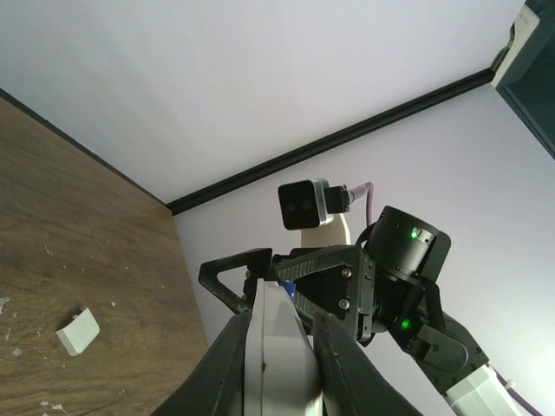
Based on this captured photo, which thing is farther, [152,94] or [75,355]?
[152,94]

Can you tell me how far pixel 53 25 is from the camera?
42.8 cm

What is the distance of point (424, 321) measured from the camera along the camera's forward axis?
1.038 ft

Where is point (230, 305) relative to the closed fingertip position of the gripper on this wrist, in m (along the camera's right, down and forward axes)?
(-0.039, 0.037, 0.164)

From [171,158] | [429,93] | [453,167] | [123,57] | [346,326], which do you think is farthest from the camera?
[429,93]

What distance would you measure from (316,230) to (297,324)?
0.22 m

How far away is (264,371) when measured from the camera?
0.06 m

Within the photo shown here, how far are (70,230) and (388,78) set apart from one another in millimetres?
722

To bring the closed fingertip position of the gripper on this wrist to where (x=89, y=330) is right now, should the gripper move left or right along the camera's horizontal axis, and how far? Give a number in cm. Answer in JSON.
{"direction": "left", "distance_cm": 23.3}

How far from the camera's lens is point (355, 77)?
74.8cm

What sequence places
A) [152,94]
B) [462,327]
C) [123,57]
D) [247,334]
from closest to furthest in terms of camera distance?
[247,334] < [462,327] < [123,57] < [152,94]

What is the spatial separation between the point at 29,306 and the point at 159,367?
0.804ft

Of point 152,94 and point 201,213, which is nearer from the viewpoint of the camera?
point 152,94

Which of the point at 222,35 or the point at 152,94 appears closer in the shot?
the point at 222,35

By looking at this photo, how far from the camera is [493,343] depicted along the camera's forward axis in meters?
0.72

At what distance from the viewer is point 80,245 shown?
473 millimetres

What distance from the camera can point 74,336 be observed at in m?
0.38

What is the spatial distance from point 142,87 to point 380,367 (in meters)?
0.73

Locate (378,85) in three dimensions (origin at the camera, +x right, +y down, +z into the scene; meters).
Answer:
(0.232, -0.300, 0.806)

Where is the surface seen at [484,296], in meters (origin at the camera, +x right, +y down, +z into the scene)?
(0.456, 0.193, 0.755)

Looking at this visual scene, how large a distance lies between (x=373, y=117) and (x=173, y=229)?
60.6cm

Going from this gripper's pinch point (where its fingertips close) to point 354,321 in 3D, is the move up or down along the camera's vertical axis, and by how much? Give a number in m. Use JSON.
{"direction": "down", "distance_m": 0.039}

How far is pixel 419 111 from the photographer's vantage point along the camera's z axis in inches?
36.55

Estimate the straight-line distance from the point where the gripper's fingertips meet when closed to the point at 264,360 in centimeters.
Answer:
2.9

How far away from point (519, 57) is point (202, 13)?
2665 millimetres

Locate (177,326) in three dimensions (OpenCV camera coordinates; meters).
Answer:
(-0.200, 0.223, 0.653)

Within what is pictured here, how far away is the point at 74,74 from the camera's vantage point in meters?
0.50
